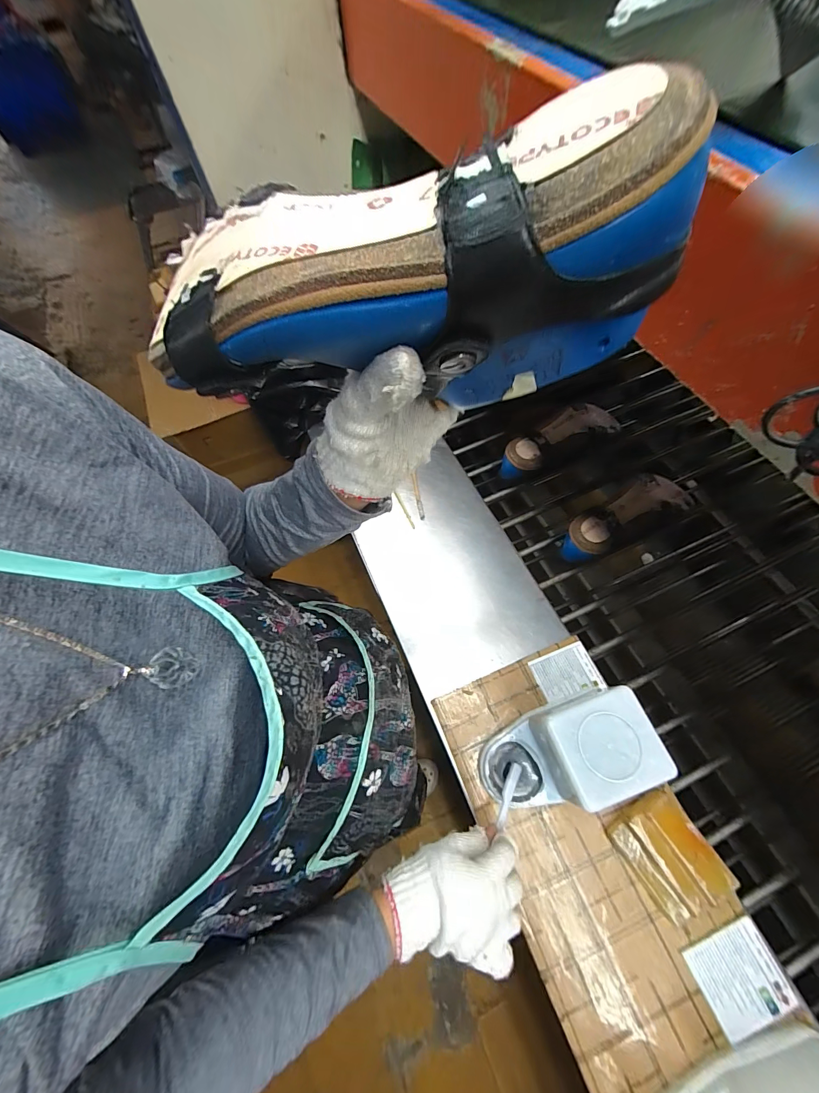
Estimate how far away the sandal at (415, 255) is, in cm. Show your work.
Endpoints: (150, 361), (709, 159)
True size ≈ 26.9 cm
Size in the image = √((709 - 150)² + (361 - 159)²) = 594 px
Focal length ≈ 370 px
Depth = focal length · true size / size in the image = 370 · 26.9 / 594 = 16.8 cm
